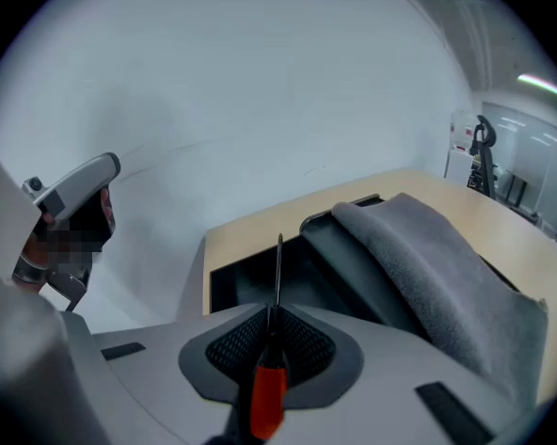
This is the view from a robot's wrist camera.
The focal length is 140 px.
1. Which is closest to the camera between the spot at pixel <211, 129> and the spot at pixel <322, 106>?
spot at pixel <211, 129>
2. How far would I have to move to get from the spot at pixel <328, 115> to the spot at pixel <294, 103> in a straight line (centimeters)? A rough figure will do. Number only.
12
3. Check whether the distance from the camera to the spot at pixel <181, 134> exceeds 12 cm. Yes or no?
Yes
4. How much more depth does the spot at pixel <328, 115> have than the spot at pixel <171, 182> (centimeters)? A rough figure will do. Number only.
6
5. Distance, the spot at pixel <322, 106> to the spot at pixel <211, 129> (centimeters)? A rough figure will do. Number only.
33
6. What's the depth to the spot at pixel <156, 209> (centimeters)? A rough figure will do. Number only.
33
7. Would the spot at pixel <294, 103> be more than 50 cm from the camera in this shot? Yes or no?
No
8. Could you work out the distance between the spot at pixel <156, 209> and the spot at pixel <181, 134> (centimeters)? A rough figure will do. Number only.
21
